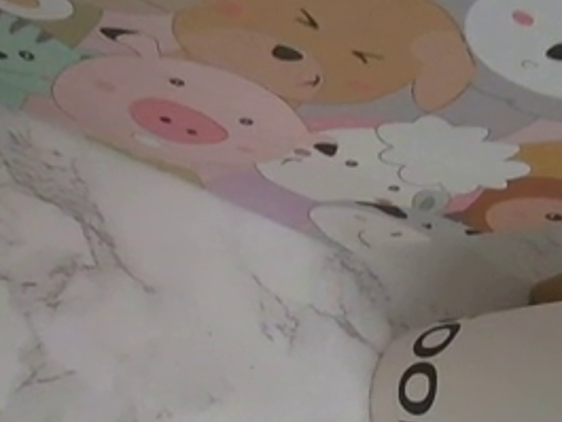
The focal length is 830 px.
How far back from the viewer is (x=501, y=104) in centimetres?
19.6

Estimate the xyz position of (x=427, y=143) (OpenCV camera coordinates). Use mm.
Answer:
(37, -17, 221)

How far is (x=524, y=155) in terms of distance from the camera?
0.721 ft

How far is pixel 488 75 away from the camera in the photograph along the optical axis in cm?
18.4

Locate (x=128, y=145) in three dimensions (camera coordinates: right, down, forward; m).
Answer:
(-0.045, -0.019, 0.245)

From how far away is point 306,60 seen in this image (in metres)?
0.189

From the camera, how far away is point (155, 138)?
0.239 m

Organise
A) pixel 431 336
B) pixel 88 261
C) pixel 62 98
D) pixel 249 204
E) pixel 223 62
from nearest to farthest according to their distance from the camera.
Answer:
1. pixel 223 62
2. pixel 62 98
3. pixel 88 261
4. pixel 249 204
5. pixel 431 336

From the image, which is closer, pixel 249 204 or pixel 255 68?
pixel 255 68

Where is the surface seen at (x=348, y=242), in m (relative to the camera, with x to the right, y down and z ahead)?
(0.024, 0.012, 0.312)

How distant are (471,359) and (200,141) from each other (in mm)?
122

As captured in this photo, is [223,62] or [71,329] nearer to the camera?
[223,62]

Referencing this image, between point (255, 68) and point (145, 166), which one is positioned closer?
point (255, 68)

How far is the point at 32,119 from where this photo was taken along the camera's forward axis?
0.237 metres

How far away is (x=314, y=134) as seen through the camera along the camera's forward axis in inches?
8.90

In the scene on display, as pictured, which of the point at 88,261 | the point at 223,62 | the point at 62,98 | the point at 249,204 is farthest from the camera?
the point at 249,204

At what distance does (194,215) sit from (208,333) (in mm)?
39

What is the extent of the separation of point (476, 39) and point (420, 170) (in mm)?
69

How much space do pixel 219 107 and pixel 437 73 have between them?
57mm

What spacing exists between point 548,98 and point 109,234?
0.420ft

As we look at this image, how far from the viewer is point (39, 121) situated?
0.238 meters

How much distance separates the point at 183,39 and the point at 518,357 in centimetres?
15.5

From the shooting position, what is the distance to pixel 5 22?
7.41 inches
